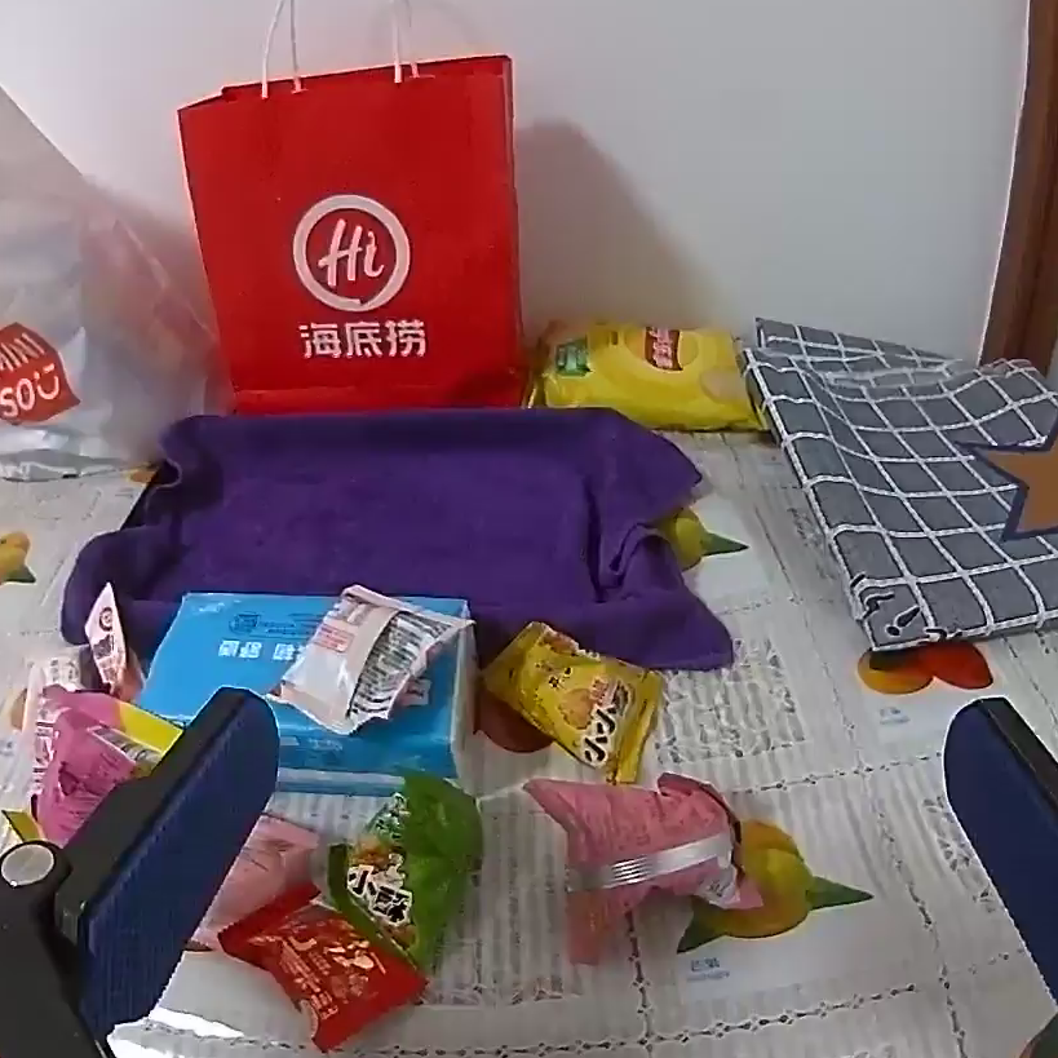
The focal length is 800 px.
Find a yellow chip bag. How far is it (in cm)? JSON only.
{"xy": [598, 703], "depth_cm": 35.6}
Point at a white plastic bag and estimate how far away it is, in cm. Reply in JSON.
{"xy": [39, 318], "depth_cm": 44.8}
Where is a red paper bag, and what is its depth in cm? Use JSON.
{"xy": [354, 202], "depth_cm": 48.3}
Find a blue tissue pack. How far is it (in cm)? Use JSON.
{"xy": [225, 640], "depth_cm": 33.8}
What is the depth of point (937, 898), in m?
0.292
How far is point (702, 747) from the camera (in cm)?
37.1
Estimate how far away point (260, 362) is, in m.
0.547
